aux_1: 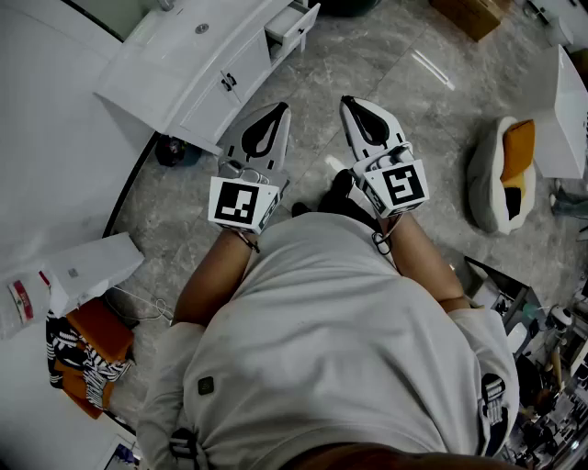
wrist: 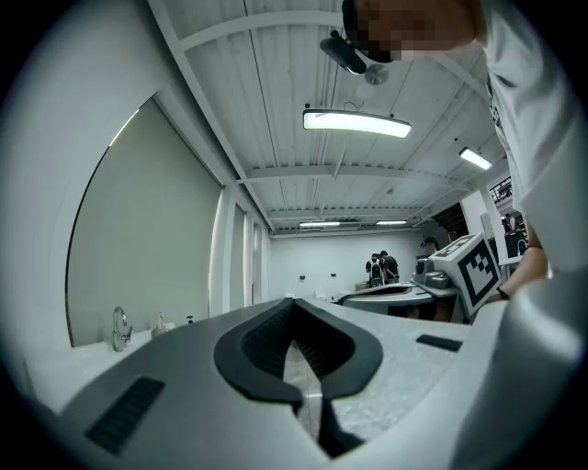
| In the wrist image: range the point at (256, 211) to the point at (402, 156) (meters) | 3.3 |
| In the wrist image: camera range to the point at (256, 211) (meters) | 3.4 |
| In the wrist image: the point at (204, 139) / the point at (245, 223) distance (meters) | 2.1 |
